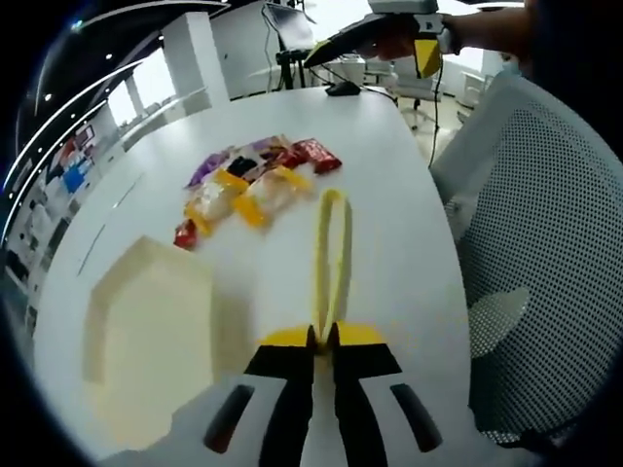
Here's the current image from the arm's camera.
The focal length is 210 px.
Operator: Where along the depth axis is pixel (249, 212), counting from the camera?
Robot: approximately 17.8 centimeters
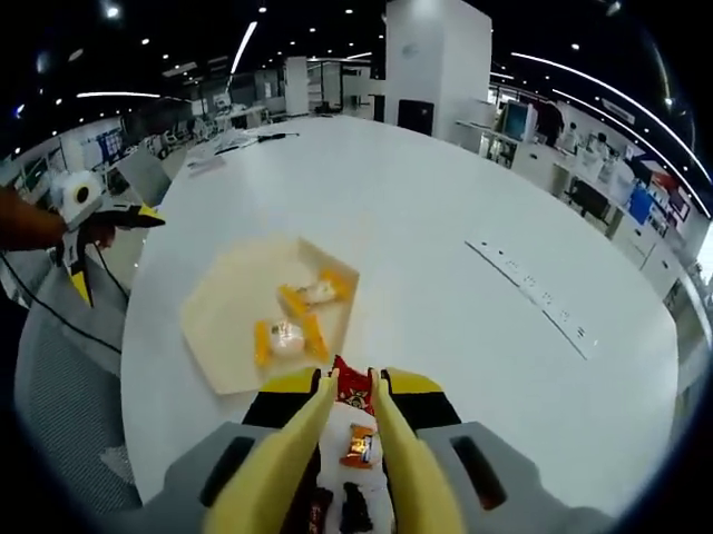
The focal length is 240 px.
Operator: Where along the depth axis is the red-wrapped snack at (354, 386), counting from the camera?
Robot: approximately 11.9 centimeters
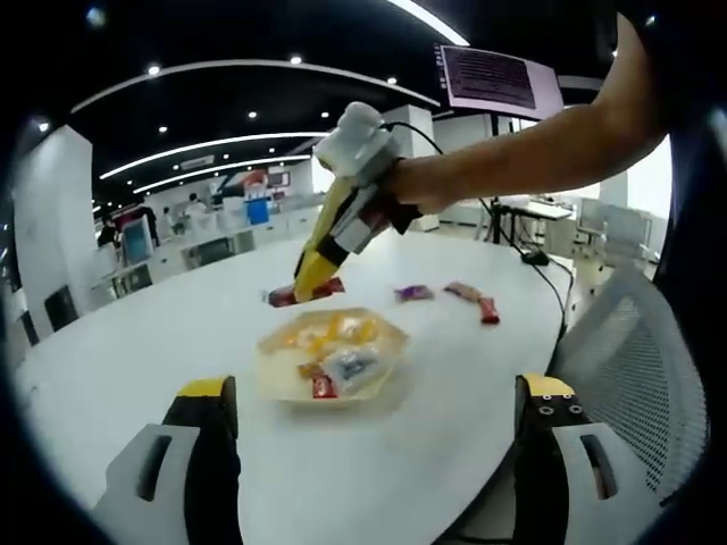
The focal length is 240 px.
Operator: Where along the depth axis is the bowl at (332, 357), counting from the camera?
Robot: approximately 31.5 centimeters
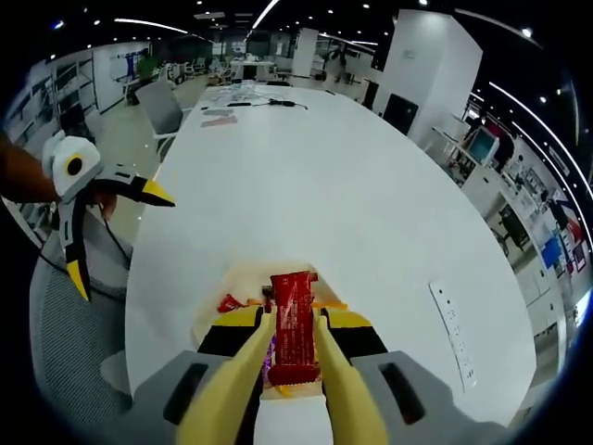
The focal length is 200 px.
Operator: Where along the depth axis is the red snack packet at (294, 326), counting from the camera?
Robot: approximately 11.7 centimeters
